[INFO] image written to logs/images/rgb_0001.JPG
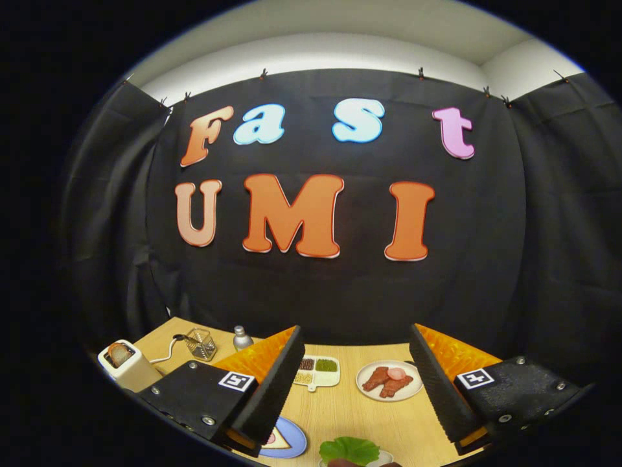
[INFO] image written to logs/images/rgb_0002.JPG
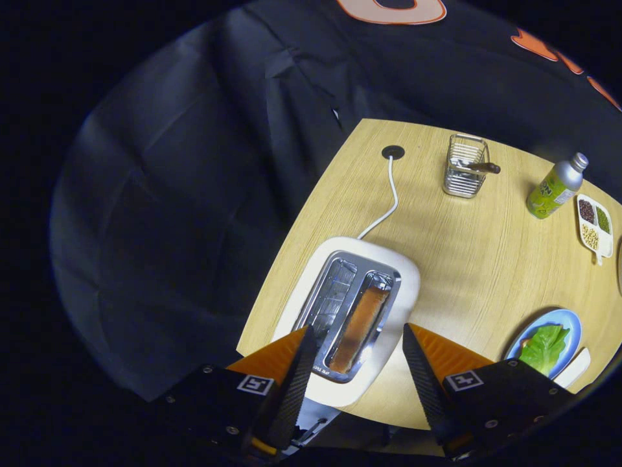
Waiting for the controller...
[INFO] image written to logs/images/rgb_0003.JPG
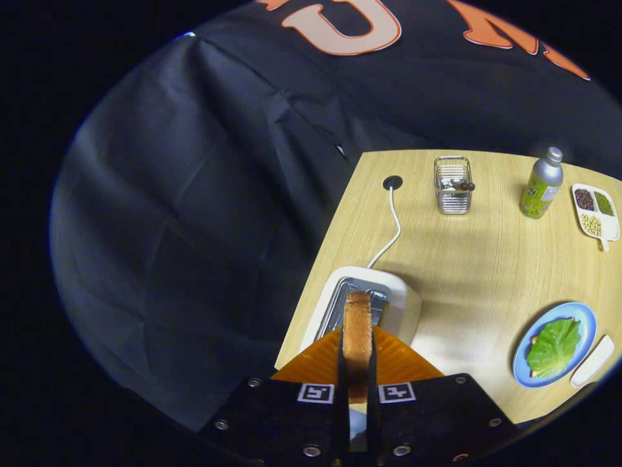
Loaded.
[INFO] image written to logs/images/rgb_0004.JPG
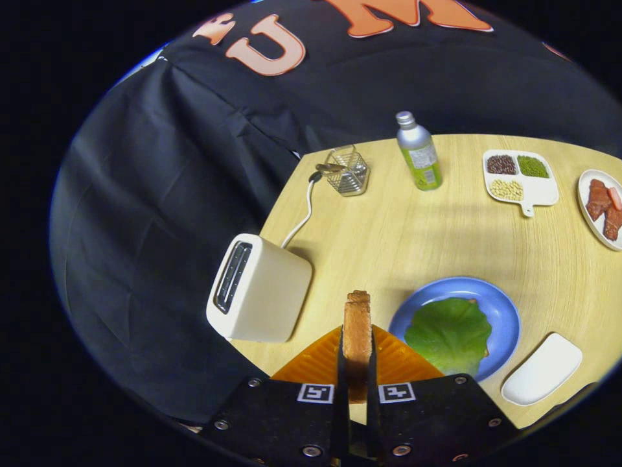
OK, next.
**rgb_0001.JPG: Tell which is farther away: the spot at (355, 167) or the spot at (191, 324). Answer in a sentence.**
The spot at (191, 324) is farther.

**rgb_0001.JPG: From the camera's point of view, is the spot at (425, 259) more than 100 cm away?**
No

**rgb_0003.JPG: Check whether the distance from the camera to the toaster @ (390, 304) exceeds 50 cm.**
No

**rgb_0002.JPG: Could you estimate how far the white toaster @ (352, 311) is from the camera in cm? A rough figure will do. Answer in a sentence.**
The white toaster @ (352, 311) sits about 20 cm away.

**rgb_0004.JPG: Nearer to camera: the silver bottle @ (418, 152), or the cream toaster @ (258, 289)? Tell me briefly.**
The silver bottle.

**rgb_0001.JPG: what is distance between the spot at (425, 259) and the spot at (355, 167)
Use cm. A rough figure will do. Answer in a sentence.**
The distance is about 42 cm.

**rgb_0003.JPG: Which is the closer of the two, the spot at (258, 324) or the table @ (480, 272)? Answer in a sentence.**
The closer one is the table @ (480, 272).

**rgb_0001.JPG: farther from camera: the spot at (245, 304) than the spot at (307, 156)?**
Yes

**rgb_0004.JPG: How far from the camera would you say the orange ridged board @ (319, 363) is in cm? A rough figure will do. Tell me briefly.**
Looks like 9 cm.

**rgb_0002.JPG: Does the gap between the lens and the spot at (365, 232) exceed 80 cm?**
No

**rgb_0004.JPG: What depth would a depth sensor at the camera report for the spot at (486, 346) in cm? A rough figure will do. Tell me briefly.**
Estimated at 18 cm.

